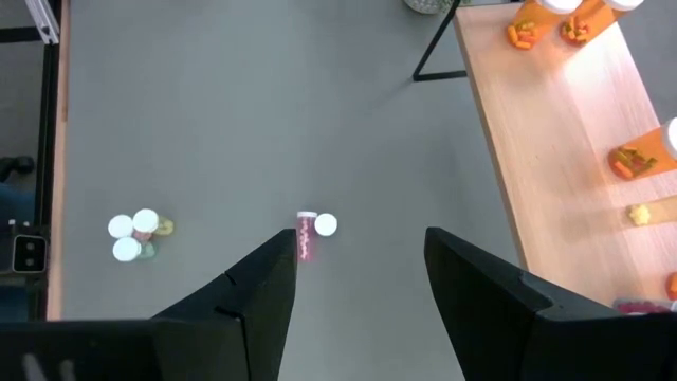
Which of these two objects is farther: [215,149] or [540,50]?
[215,149]

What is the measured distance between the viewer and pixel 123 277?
42.9 centimetres

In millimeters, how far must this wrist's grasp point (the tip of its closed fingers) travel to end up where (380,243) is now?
361

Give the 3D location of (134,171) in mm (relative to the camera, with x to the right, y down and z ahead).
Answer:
(-272, -24, 465)

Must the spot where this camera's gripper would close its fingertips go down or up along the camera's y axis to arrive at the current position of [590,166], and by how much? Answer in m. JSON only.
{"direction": "up", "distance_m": 0.042}

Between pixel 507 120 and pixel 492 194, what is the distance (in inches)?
6.33

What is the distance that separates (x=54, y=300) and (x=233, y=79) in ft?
1.20

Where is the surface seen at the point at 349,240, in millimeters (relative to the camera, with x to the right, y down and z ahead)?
(19, 68, 461)

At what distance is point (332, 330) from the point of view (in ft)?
1.41

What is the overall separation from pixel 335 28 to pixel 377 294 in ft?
1.34

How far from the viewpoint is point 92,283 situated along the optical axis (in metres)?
0.42

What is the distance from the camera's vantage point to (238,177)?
47.2 cm

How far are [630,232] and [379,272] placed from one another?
0.27m

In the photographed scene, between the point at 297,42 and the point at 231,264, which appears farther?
the point at 297,42

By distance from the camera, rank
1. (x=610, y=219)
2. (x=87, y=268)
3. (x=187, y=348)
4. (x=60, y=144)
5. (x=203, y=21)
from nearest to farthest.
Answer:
(x=187, y=348) < (x=610, y=219) < (x=87, y=268) < (x=60, y=144) < (x=203, y=21)

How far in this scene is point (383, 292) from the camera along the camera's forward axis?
1.464 feet

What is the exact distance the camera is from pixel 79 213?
44.6 centimetres

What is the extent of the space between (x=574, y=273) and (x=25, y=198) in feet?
2.11

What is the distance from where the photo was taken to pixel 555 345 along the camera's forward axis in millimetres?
55

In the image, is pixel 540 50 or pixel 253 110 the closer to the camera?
pixel 540 50

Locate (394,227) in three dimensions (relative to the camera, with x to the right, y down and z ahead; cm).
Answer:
(8.0, 5.1, 47.0)

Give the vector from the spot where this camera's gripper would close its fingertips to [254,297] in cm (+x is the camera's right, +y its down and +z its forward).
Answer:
(-2.6, 0.2, -4.5)

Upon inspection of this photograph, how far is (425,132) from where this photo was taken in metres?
0.51

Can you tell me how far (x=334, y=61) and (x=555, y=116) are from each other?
31.2 cm

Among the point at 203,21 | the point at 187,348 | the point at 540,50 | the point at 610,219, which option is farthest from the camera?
the point at 203,21

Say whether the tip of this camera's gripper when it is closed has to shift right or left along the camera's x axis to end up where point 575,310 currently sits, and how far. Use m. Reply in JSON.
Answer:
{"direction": "right", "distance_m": 0.031}

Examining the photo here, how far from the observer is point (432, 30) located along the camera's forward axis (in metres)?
0.56
